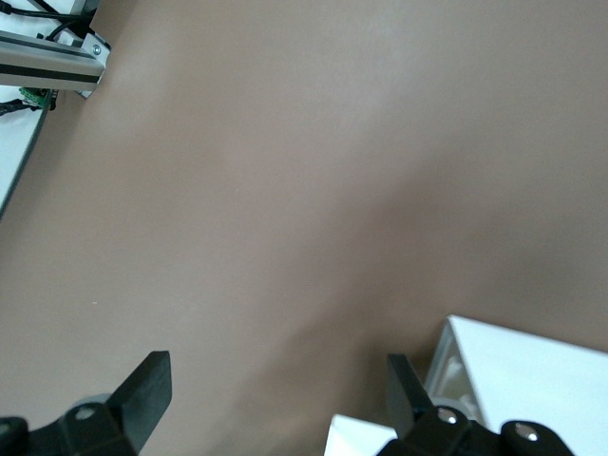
Give the 3D distance separating the point at (463,426) and the point at (401,247).
39.4 cm

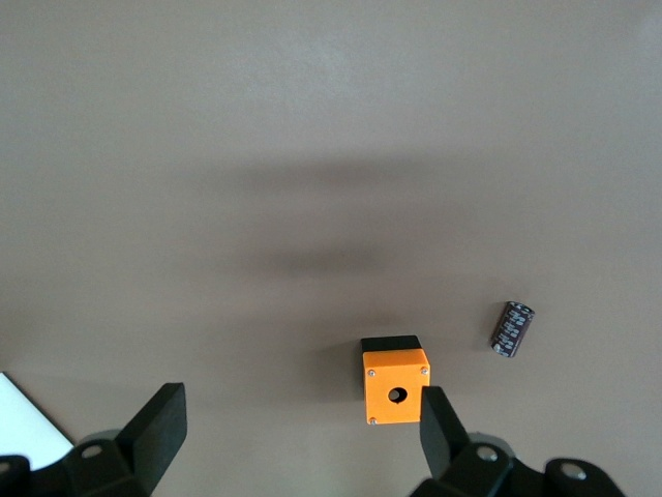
Give the 3D distance separating the point at (79,153) and the point at (502,246).
47.9 cm

